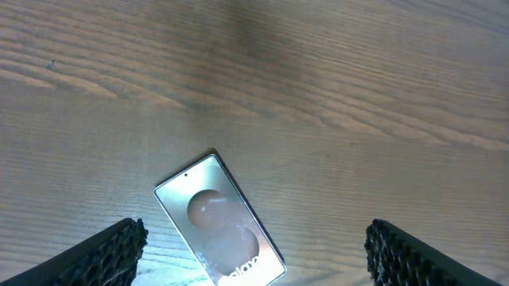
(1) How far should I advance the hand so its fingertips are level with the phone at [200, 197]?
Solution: around 0.158 metres
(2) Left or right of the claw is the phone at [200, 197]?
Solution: left
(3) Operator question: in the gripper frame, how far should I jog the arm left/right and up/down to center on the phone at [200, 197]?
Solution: 0.061 metres to the left, 0.106 metres down
